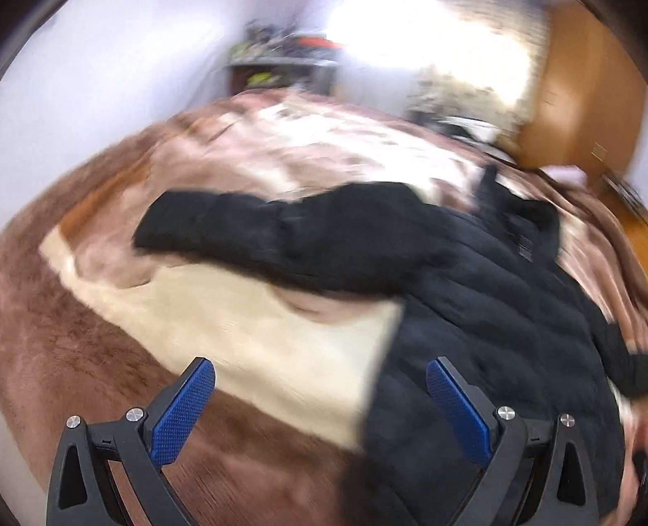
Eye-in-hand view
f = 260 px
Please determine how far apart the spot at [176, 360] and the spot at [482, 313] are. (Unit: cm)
34.3
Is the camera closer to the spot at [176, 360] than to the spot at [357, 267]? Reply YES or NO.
YES.
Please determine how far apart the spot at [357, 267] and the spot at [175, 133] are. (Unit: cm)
56.4
